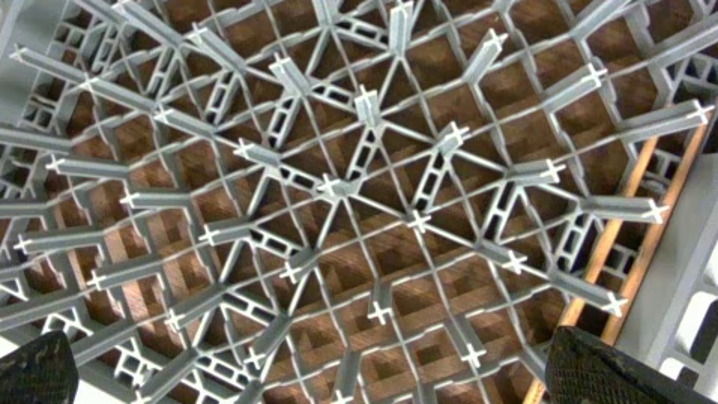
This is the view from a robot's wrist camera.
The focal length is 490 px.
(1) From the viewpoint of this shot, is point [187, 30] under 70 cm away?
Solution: Yes.
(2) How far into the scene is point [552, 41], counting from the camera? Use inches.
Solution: Around 13.3 in.
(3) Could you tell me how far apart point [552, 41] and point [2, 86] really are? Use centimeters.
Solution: Around 39.1 cm.
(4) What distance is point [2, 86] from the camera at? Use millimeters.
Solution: Around 329 mm.
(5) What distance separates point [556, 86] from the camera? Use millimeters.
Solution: Around 313 mm.
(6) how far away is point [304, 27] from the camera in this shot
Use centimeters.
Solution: Around 35.3 cm.
